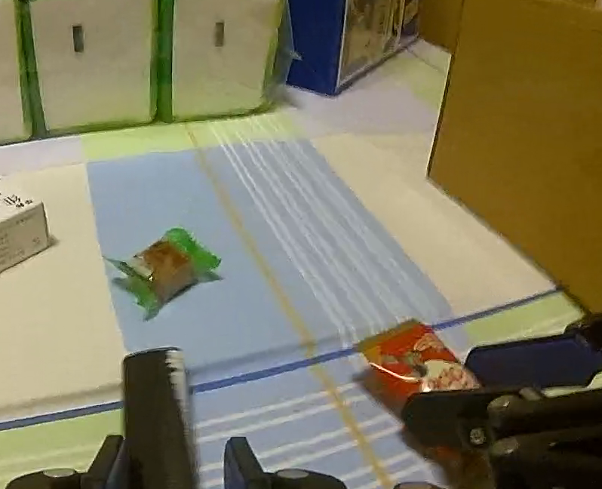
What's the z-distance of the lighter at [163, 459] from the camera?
~152 millimeters
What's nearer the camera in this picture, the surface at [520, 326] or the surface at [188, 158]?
the surface at [520, 326]
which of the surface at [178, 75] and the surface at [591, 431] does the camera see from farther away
the surface at [178, 75]
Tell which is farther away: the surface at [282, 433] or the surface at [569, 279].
the surface at [569, 279]
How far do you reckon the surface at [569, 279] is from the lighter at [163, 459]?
~229 millimeters
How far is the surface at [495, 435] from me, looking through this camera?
~142 millimeters
